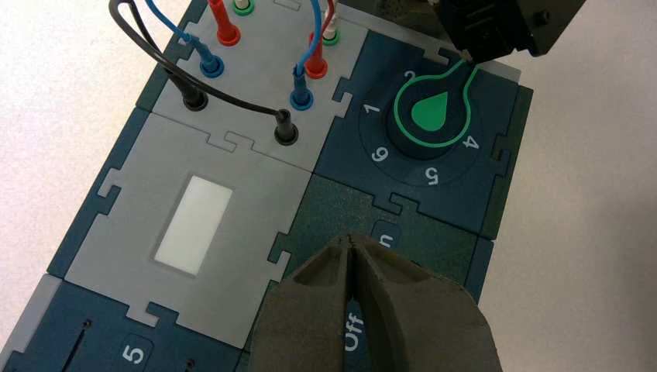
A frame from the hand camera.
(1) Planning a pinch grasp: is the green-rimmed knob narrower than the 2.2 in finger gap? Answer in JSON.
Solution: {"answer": true}
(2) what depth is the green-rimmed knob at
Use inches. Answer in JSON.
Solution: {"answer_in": 7.0}
